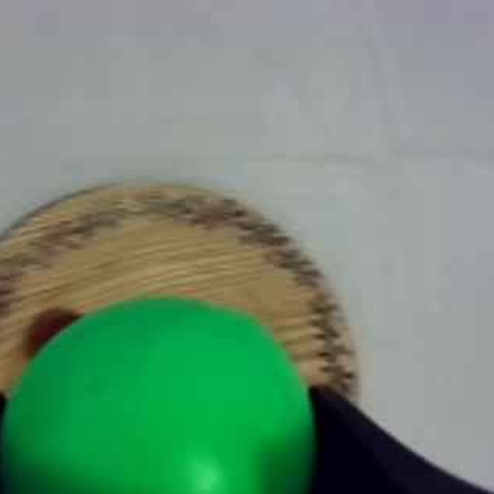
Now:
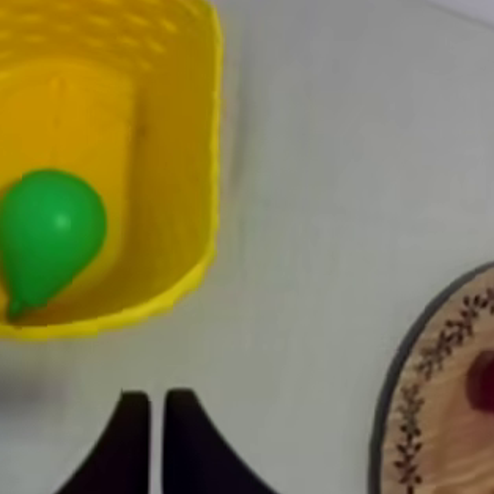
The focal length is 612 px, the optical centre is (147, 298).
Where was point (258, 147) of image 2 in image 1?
out of view
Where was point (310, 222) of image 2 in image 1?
out of view
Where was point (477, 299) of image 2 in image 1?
[19, 258]
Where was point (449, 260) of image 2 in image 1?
out of view
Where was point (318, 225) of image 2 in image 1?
out of view
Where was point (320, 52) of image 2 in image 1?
out of view
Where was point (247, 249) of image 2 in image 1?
out of view
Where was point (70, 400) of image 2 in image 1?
out of view
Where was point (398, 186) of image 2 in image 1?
out of view
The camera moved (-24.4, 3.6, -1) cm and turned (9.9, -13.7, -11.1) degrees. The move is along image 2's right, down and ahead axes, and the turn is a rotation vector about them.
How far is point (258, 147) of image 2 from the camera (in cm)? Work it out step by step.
In image 1: out of view, so can't triangulate
Depth ≈ 44.6 cm
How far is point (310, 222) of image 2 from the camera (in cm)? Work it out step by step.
In image 1: out of view, so can't triangulate
Depth ≈ 43.9 cm
